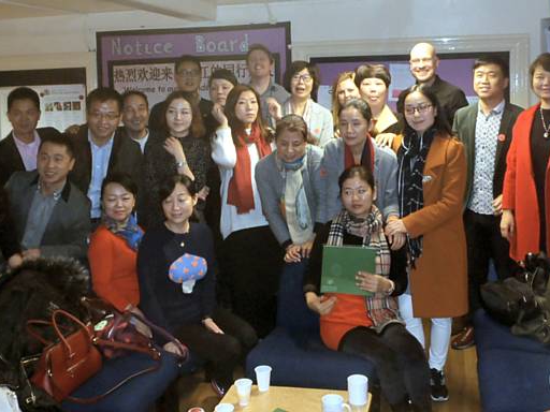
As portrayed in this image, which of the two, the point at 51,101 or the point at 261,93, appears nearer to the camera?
the point at 261,93

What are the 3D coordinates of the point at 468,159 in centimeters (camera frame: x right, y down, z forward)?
(108, -26, 377)

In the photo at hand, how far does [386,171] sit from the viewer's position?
3.48m

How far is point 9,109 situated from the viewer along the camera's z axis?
13.8ft

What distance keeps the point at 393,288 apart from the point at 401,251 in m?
0.20

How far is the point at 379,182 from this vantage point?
3492mm

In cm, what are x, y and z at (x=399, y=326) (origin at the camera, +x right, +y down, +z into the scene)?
(58, 57, 316)

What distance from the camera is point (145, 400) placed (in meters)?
2.77

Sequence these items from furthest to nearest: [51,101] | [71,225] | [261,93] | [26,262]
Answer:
[51,101], [261,93], [71,225], [26,262]

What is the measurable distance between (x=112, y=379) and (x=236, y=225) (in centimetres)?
132

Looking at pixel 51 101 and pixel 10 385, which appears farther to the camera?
pixel 51 101

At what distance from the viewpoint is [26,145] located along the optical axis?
13.8ft

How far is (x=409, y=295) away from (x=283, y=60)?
2263 millimetres

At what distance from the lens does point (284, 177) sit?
363 cm

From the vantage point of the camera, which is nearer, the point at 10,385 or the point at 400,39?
the point at 10,385

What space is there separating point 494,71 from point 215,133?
5.30ft

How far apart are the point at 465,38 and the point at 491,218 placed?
60.6 inches

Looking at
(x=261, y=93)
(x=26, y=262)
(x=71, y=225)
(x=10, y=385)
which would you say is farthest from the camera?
(x=261, y=93)

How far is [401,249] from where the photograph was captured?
3.32 m

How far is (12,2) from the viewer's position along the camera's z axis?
4.67m

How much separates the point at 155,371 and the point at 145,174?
4.73 feet

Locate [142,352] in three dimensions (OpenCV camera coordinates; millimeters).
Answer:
(-611, 676, 3098)

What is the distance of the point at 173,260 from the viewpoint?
11.0ft
